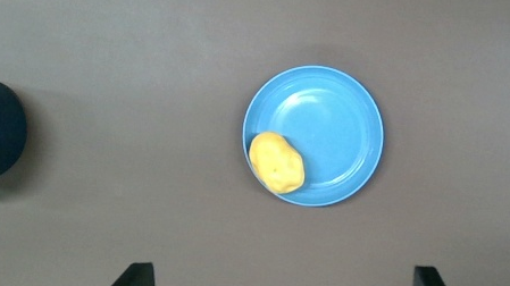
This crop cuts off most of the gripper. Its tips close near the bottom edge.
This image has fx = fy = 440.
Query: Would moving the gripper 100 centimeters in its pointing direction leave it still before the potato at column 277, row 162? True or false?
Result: false
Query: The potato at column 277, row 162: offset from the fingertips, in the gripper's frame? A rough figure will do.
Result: It's 4 centimeters to the left, 5 centimeters down and 43 centimeters forward in the gripper's frame.
